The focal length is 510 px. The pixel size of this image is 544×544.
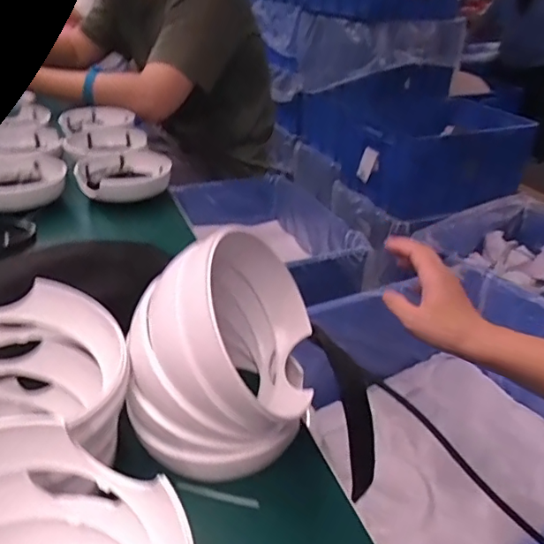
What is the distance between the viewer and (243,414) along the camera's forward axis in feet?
0.89

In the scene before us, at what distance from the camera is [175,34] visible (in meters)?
1.07

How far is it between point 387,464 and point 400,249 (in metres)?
0.38

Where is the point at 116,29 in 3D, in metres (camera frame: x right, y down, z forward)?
(-0.411, -0.640, 1.359)

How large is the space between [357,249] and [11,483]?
0.77 metres

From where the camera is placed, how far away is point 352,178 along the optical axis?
76.09 inches

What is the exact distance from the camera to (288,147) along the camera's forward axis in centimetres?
261.2

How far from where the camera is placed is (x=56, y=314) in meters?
0.31

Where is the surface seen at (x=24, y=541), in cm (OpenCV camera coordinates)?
(-10.9, 11.9, 22.7)

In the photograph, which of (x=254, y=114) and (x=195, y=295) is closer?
(x=195, y=295)

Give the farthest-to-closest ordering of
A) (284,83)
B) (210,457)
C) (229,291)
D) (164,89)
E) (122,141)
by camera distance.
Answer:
(284,83) → (164,89) → (122,141) → (229,291) → (210,457)

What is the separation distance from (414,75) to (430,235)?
30.95 inches

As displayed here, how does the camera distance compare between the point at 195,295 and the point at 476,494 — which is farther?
the point at 476,494

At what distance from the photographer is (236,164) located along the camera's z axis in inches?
51.99

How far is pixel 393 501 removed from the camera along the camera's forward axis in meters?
0.70

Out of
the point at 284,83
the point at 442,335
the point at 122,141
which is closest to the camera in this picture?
the point at 442,335

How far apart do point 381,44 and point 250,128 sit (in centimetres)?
81.4

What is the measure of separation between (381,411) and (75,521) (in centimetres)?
60.3

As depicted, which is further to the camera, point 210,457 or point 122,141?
point 122,141

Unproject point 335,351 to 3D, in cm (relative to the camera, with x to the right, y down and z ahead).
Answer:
(5.0, 6.3, 40.5)

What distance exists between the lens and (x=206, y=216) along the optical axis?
121.3 centimetres

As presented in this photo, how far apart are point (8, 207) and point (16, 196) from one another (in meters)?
0.02

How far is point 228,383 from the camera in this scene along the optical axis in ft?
0.85
